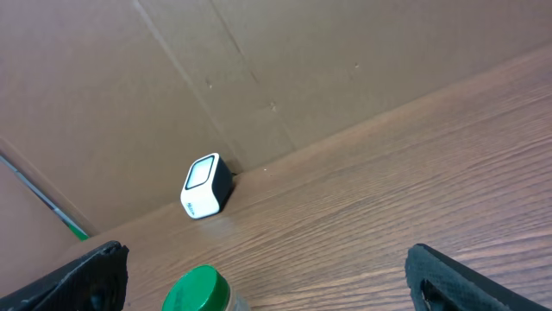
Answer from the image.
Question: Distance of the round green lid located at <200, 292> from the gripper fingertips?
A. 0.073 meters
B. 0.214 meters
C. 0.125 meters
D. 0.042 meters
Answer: B

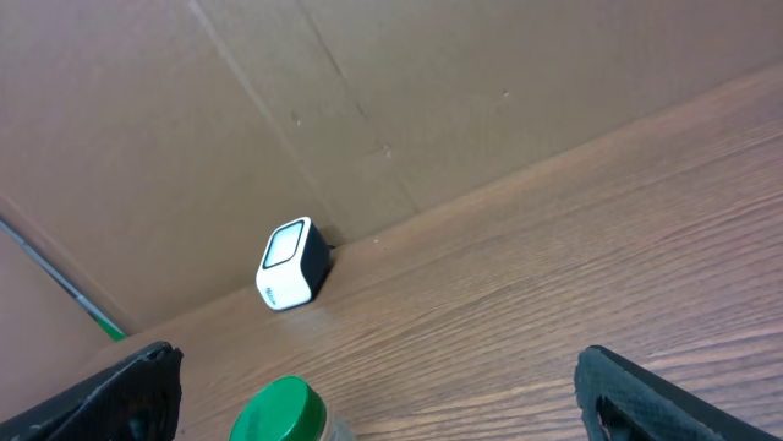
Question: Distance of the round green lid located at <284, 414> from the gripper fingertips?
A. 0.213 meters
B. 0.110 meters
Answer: A

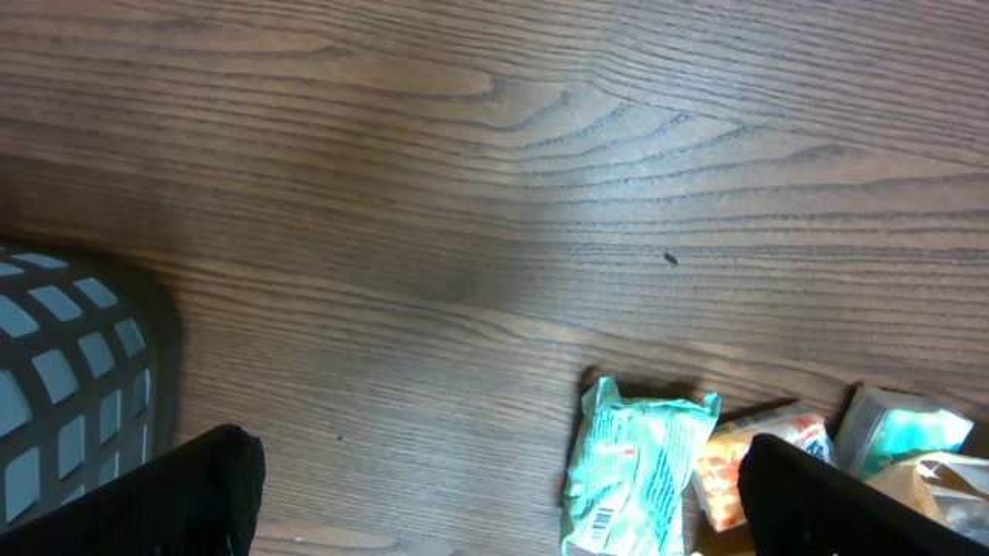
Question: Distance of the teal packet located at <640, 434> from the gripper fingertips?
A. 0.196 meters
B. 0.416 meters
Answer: A

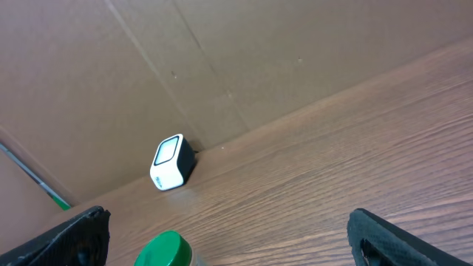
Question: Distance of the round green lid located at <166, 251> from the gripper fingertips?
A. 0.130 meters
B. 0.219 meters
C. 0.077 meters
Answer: B

